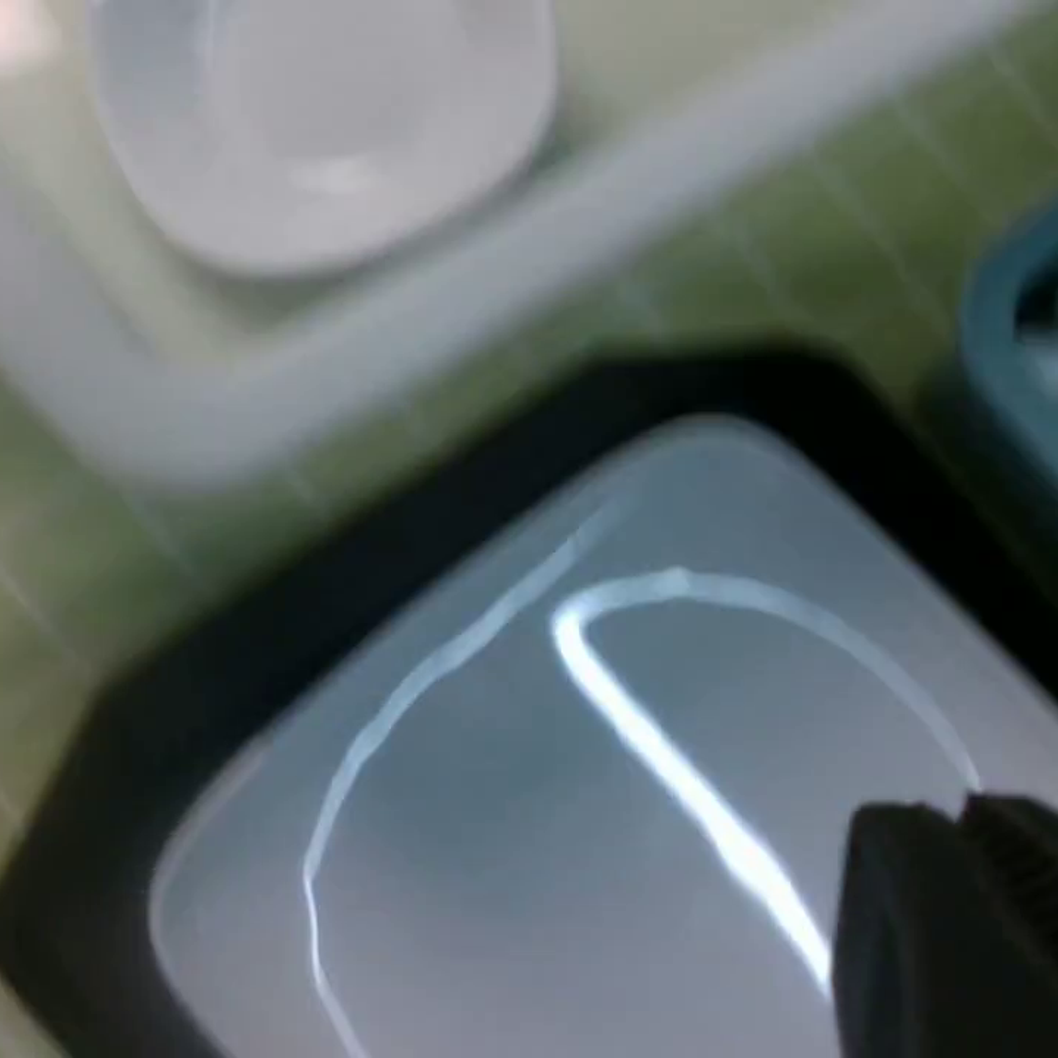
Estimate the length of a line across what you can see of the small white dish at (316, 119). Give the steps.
Actual span ≈ 12.5 cm
Edge pixels: (109, 138), (542, 138)
Apparent span = 542 - 109 = 433 px
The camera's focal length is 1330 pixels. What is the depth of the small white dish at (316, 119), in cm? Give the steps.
Depth = focal length × actual span / apparent span = 1330 × 12.5 / 433 = 38.4 cm
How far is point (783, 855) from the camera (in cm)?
39.7
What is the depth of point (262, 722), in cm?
36.8
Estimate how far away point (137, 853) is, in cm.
36.5
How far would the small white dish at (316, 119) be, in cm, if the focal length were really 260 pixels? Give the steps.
Depth = focal length × actual span / apparent span = 260 × 12.5 / 433 = 7.5 cm
